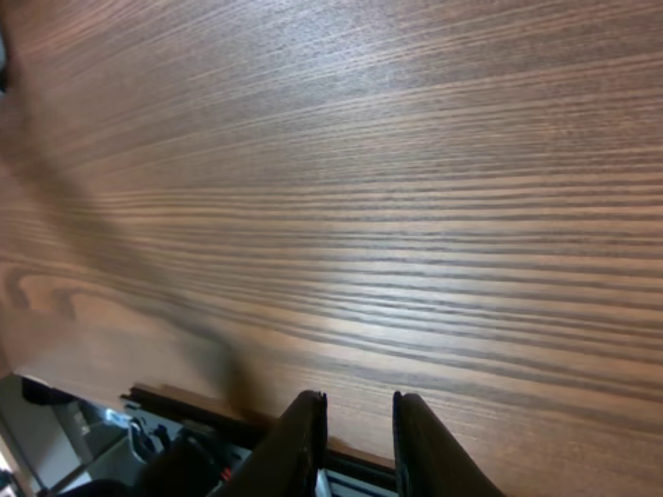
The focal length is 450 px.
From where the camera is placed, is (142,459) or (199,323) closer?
(199,323)

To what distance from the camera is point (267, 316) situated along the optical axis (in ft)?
1.154

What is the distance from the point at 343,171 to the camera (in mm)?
260

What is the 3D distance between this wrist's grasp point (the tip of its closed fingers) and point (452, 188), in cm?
15.8

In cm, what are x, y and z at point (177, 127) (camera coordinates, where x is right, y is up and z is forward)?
(-10.8, 8.6, 32.4)

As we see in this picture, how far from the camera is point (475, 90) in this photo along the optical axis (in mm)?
203

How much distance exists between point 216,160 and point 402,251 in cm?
14.7

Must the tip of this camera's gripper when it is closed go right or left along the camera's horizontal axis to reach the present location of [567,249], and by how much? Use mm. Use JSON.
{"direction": "right", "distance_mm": 107}

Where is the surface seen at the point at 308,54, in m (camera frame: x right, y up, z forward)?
(-0.012, 0.105, 0.243)

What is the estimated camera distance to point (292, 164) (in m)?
0.279

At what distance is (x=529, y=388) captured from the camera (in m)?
0.247

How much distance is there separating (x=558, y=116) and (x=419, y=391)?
191 mm

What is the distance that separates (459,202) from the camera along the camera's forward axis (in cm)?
22.8

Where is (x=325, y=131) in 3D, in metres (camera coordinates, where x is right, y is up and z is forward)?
(-0.003, 0.067, 0.257)

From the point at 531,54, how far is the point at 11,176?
532mm

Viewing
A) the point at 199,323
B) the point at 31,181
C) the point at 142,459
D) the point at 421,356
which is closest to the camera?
the point at 421,356

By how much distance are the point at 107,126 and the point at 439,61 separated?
0.928 ft

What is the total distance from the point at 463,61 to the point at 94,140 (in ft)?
1.045

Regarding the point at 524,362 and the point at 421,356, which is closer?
the point at 524,362

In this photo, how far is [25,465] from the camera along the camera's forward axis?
1.845 meters

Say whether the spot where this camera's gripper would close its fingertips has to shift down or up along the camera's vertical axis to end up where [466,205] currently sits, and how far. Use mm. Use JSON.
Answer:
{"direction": "up", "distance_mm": 57}

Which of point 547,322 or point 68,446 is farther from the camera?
point 68,446

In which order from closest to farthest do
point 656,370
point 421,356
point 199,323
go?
point 656,370 < point 421,356 < point 199,323

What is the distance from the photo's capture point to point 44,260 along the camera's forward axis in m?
0.537

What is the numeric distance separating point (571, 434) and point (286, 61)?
0.867ft

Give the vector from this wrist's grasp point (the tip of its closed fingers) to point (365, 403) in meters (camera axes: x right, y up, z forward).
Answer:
(0.020, -0.080, 0.234)

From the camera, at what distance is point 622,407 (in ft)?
0.726
